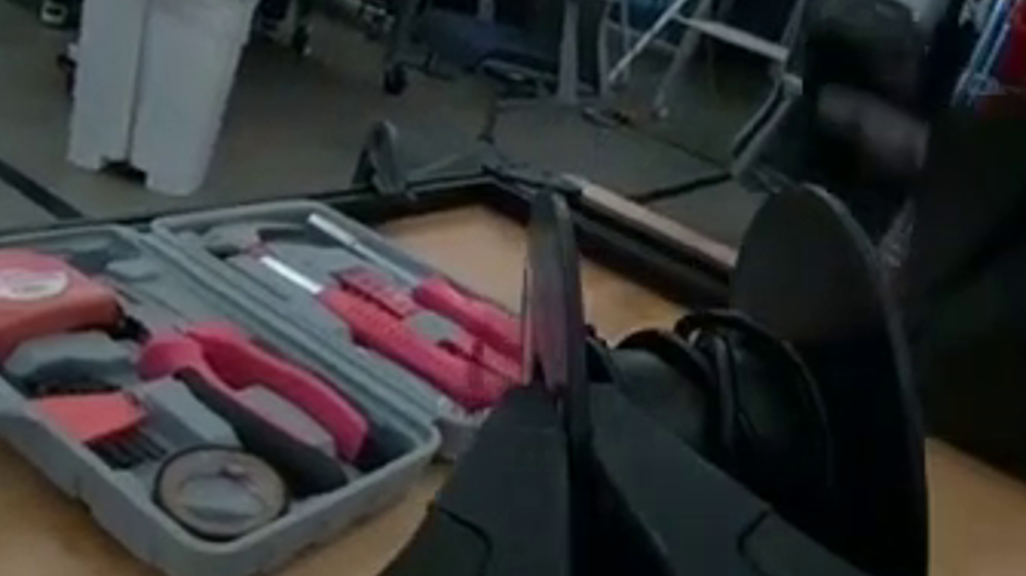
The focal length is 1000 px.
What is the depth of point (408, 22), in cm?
369.0
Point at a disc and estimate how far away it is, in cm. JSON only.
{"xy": [222, 488], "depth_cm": 32.1}
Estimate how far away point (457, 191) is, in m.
0.700
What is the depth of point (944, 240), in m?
0.222
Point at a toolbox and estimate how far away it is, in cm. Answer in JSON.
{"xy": [228, 366], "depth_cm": 39.0}
